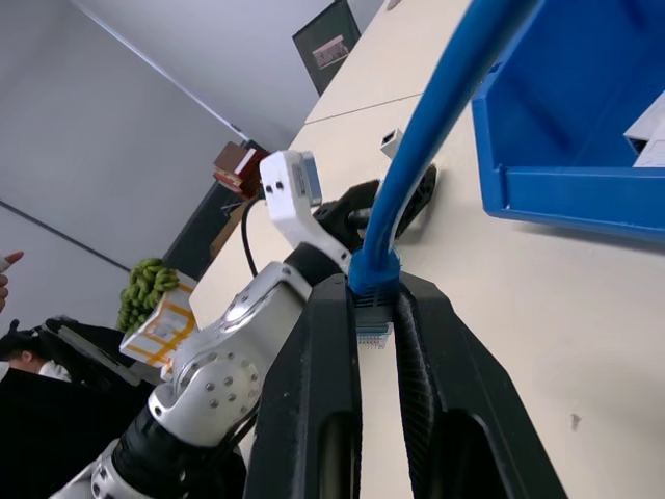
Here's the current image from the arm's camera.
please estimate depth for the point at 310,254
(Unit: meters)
0.274
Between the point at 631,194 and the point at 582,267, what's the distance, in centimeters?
5.9
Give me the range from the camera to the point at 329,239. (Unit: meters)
0.281
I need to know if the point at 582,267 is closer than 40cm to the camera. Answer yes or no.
yes
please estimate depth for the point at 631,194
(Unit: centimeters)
15.5
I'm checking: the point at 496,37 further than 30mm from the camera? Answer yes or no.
yes
